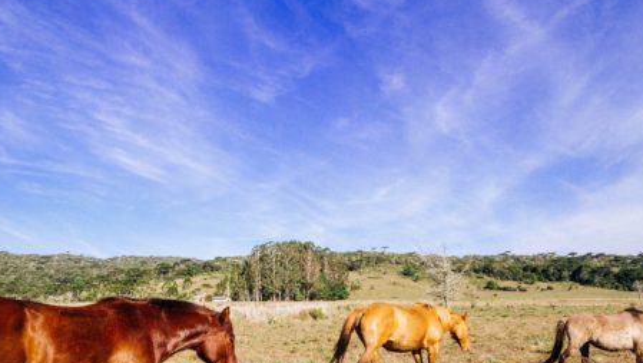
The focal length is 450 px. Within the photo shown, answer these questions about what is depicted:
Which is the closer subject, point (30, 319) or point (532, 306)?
point (30, 319)

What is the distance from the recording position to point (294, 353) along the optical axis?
58.3ft

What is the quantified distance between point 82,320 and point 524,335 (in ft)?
75.1

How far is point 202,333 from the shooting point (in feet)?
21.9

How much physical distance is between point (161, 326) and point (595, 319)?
40.2 ft

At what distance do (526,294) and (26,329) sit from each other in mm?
82284

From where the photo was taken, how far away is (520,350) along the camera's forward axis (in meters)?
17.7

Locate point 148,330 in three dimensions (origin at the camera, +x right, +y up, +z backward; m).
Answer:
(-2.40, -2.10, -5.97)

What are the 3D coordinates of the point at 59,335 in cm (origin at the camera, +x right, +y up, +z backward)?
(-311, -185, -509)

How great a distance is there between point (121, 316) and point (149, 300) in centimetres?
74

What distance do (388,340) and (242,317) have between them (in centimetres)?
2737

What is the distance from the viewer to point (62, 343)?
5.06m

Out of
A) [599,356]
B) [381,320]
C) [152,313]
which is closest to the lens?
[152,313]

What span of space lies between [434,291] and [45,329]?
5380cm

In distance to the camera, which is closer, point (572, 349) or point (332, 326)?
point (572, 349)

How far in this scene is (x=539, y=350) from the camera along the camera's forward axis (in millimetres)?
17553

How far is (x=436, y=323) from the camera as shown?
11.4 m

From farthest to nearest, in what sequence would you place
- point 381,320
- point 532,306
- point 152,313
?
1. point 532,306
2. point 381,320
3. point 152,313

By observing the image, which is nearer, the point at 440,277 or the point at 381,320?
the point at 381,320

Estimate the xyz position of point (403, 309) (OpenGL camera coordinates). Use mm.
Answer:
(2067, -3358, -11271)

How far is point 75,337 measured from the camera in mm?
5185

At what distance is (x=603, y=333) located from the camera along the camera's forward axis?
40.9 ft

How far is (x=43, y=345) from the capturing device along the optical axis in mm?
4951
